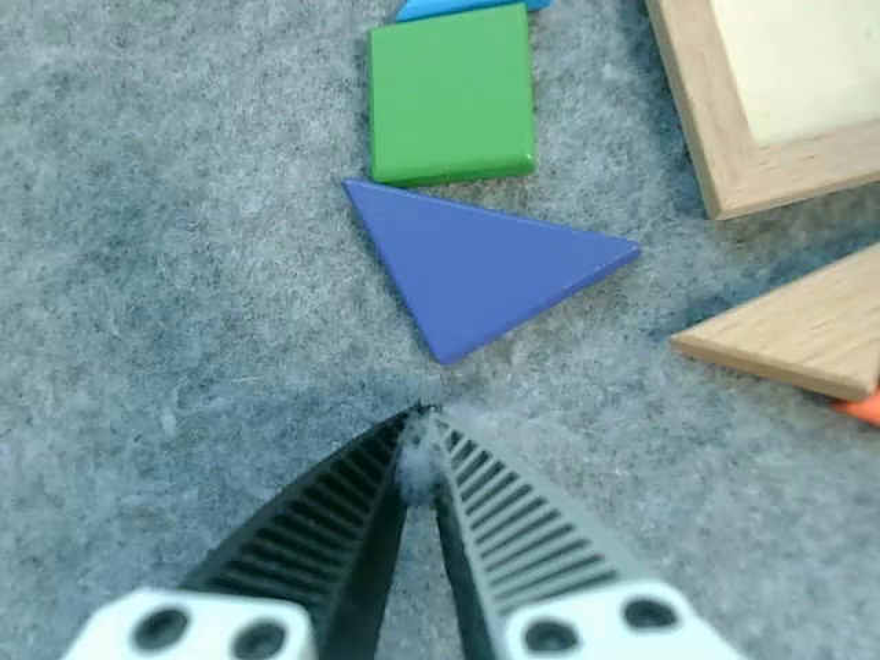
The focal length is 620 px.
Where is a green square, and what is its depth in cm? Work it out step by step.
Position in the image: (451, 92)
Opposite edges: (371, 103), (531, 88)
Span in the image = √((531 - 371)² + (103 - 88)²) = 161 px
Actual span ≈ 3.4 cm
Depth = focal length · actual span / span in the image = 620 · 3.4 / 161 = 13.1 cm
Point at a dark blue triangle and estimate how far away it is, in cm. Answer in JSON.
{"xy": [488, 268], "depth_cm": 12.6}
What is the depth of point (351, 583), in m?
0.09
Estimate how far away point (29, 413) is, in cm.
15.4
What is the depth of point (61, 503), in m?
0.15
